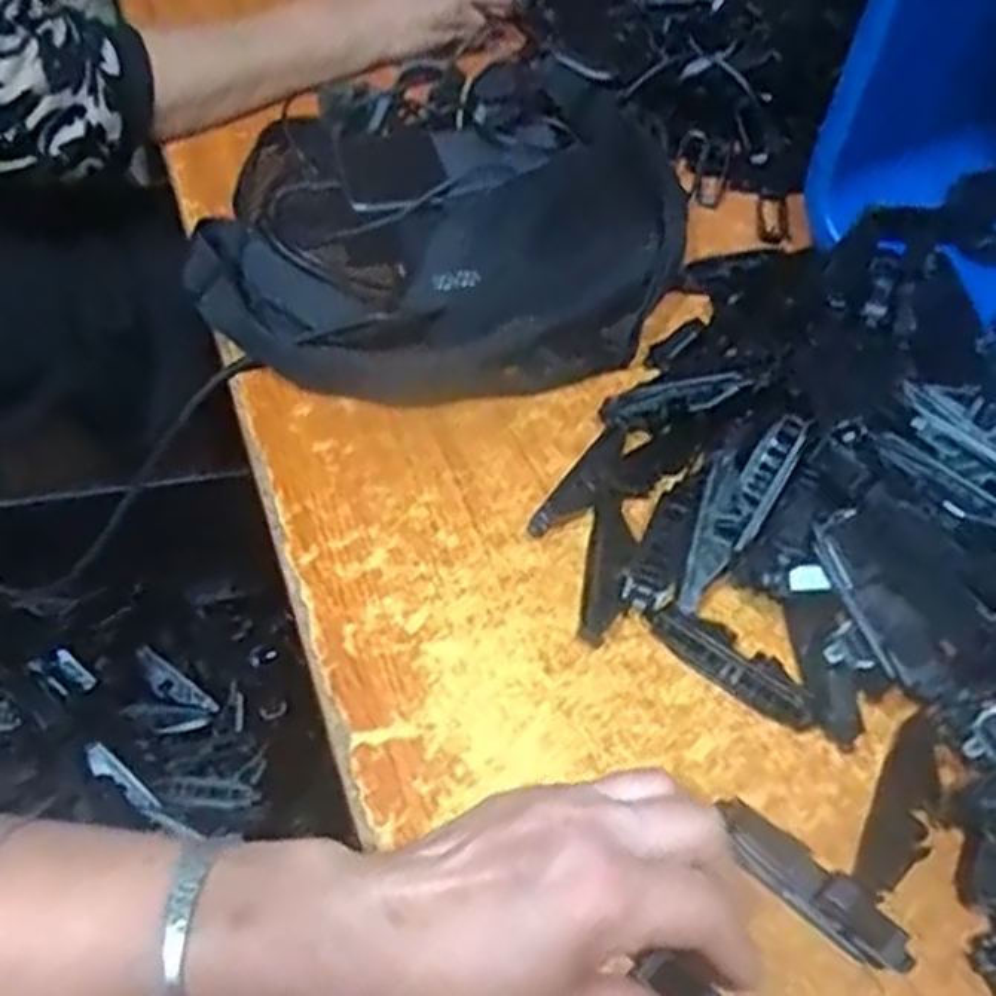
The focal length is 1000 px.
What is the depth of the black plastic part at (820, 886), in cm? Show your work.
Endpoints: (716, 804), (912, 967)
Physical size ≈ 9.3 cm
Size in pixels = sqrt((912 - 716)^2 + (967 - 804)^2) = 255 px
Depth = focal length * physical size / size in pixels = 1000 * 9.3 / 255 = 36.5 cm
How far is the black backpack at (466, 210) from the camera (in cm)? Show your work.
Endpoints: (199, 310), (682, 188)
Physical size ≈ 28.0 cm
Size in pixels = sqrt((682 - 199)^2 + (310 - 188)^2) = 498 px
Depth = focal length * physical size / size in pixels = 1000 * 28.0 / 498 = 56.2 cm
